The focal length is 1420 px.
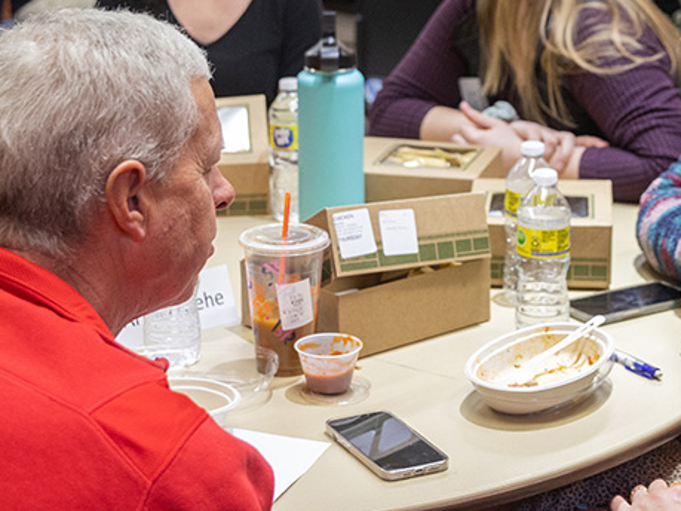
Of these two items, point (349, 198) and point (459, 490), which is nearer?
point (459, 490)

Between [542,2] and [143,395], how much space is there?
195 cm

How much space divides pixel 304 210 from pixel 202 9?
1214mm

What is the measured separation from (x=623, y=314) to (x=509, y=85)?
39.4 inches

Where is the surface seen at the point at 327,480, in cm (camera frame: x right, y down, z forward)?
(-1, 25, 164)

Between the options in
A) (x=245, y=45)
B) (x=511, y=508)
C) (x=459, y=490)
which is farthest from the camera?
(x=245, y=45)

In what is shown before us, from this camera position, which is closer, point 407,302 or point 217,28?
point 407,302

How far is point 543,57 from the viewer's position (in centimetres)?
288

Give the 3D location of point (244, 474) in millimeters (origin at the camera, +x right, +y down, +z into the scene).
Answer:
(-76, 175, 1159)

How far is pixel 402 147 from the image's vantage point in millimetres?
2569

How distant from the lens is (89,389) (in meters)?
1.14

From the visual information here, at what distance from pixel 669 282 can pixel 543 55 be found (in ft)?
2.72

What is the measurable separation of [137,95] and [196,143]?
0.30 feet

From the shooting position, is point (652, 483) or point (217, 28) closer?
point (652, 483)

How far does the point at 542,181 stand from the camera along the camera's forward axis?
214 centimetres

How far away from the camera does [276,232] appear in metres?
1.92

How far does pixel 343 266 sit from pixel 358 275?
2.5 inches

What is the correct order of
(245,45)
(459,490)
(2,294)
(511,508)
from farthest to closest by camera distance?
1. (245,45)
2. (511,508)
3. (459,490)
4. (2,294)

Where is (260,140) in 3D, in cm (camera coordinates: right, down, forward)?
(-14, -21, 257)

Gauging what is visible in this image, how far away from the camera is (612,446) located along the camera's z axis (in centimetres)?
170

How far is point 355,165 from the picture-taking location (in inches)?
90.5

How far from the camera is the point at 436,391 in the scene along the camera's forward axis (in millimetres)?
1858

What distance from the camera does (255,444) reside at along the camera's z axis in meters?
1.71
